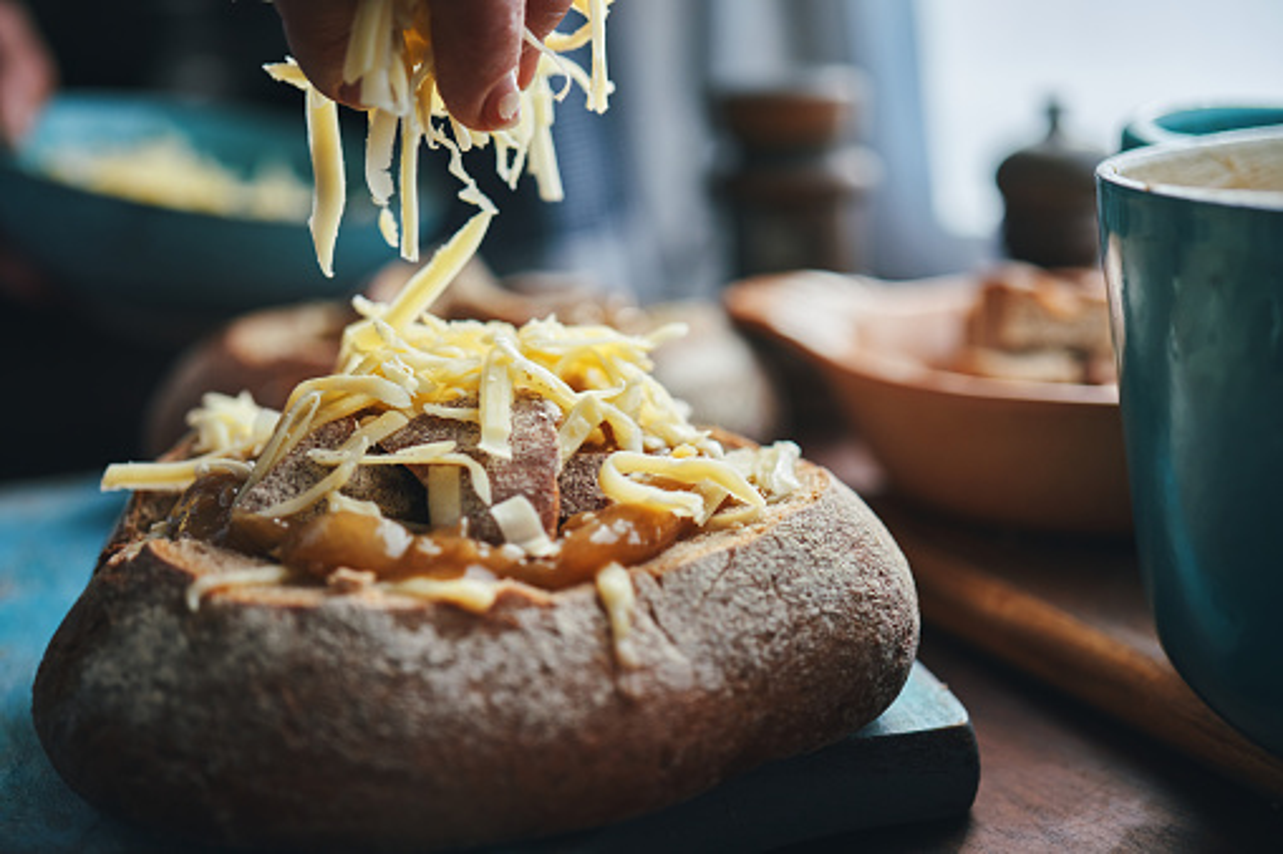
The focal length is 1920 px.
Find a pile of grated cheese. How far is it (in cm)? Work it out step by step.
Location: (182, 180)
Edge pixels: (41, 159), (311, 197)
Apparent size = sqrt((311 - 41)**2 + (197 - 159)**2) = 273 px
Physical size ~ 15.8 cm
Distance from the camera = focal length * physical size / apparent size = 1920 * 15.8 / 273 = 111.1 cm
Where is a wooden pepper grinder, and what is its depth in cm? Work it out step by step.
Location: (795, 172)
Edge pixels: (795, 268), (800, 71)
Apparent size = sqrt((800 - 795)**2 + (268 - 71)**2) = 197 px
Physical size ~ 9.8 cm
Distance from the camera = focal length * physical size / apparent size = 1920 * 9.8 / 197 = 95.5 cm
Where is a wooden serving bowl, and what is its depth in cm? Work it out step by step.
Location: (949, 409)
Edge pixels: (742, 283), (1130, 520)
Apparent size = sqrt((1130 - 742)**2 + (520 - 283)**2) = 455 px
Physical size ~ 17.8 cm
Distance from the camera = focal length * physical size / apparent size = 1920 * 17.8 / 455 = 75.1 cm
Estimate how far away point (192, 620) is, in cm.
56.5
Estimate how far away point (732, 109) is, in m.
0.95
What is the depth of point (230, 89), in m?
1.34
